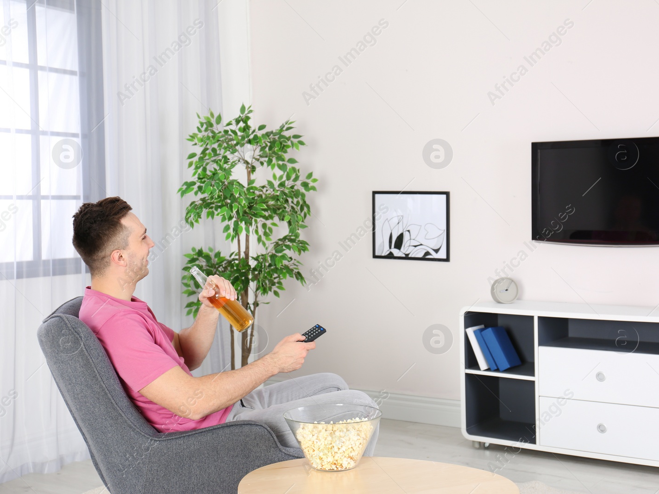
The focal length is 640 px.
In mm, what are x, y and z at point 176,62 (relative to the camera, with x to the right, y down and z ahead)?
(-851, -1024, 3579)

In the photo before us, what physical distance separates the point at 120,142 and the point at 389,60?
153 cm

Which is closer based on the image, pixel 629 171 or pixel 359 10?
pixel 629 171

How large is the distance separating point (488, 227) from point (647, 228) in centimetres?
77

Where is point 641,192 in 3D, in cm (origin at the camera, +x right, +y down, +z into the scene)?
(143, -25, 290)

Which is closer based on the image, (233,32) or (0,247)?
(0,247)

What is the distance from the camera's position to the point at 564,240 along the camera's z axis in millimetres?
3109

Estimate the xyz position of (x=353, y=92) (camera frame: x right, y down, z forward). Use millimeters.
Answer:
(141, -902, 3744)

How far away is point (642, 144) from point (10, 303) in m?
2.89

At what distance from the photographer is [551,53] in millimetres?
3157

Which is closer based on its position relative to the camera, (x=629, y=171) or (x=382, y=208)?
(x=629, y=171)

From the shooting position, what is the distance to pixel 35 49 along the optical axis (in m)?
2.90

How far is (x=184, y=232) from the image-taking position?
143 inches

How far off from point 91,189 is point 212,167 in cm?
86

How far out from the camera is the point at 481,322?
10.7 feet

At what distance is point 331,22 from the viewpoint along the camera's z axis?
3.81 m

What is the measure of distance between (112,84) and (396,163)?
155cm

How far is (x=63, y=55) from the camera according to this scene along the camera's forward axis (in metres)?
3.00

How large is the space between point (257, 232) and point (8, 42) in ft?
4.84

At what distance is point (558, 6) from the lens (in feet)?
10.2

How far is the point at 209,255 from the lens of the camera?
3.50 metres
